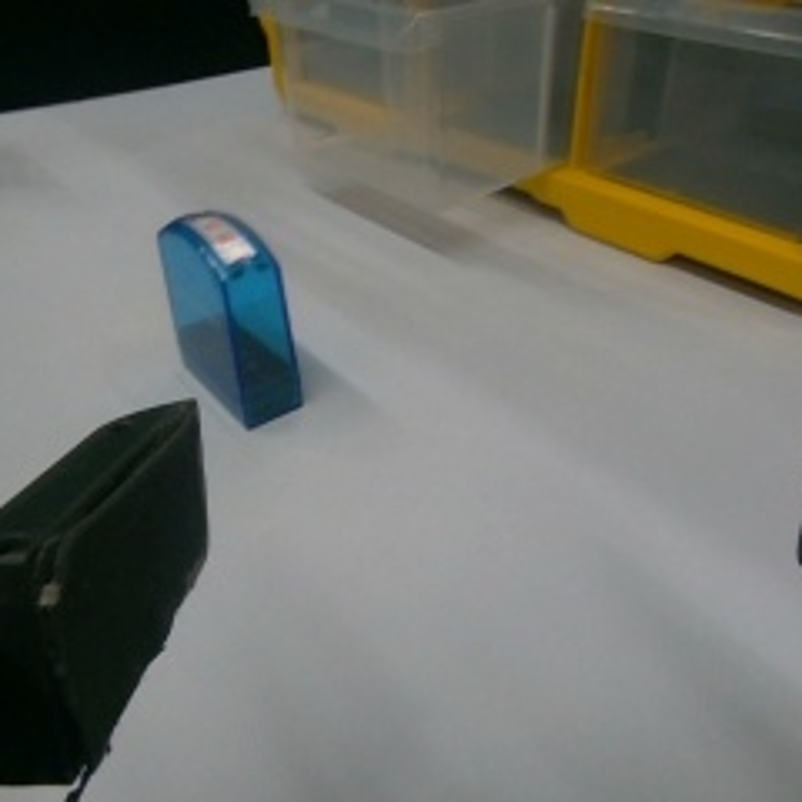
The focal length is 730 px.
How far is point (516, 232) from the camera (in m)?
0.35
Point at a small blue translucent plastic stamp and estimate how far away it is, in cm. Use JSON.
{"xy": [222, 265], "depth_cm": 20.8}
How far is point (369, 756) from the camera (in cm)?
15.0
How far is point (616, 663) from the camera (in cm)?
16.7
